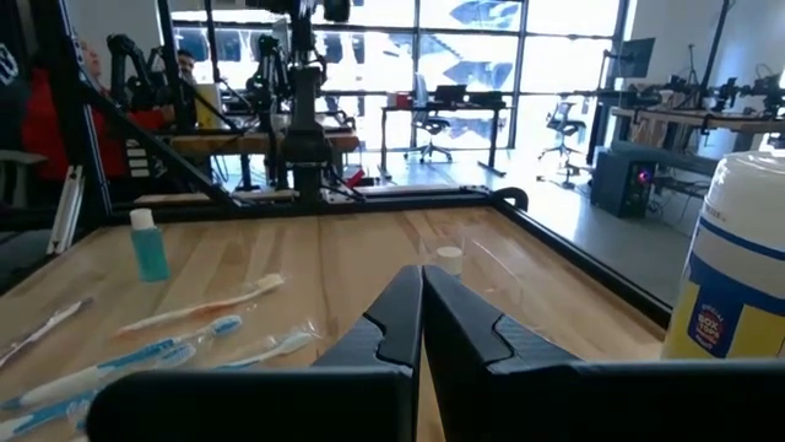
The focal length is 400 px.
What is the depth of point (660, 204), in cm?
318.2
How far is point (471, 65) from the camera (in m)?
4.60
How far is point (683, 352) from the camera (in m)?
0.21
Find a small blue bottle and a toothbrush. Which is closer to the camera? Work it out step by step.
Small blue bottle: pixel (145, 233), depth ≈ 47.6 cm
Toothbrush: pixel (75, 382), depth ≈ 32.2 cm
Comparison: 32.2 < 47.6
Closer: toothbrush
